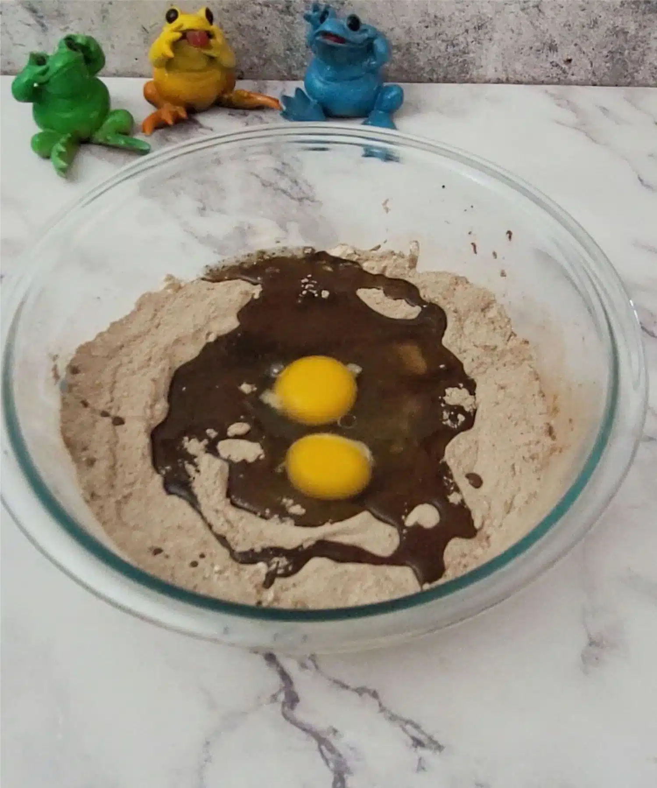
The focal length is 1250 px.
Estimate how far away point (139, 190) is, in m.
0.613
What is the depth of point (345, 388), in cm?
58.1
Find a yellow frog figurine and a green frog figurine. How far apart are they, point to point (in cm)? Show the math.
Yellow frog figurine: pixel (193, 71), depth: about 67.0 cm
Green frog figurine: pixel (72, 103), depth: about 66.0 cm
Gap across the image: about 6.5 cm
Depth gap = 67.0 - 66.0 = 1.0 cm
Distance = sqrt(gap across the image^2 + depth gap^2) = sqrt(6.5^2 + 1.0^2) = 6.6 cm
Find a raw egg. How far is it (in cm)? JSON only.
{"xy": [328, 466], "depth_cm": 54.9}
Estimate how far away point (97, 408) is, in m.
0.566
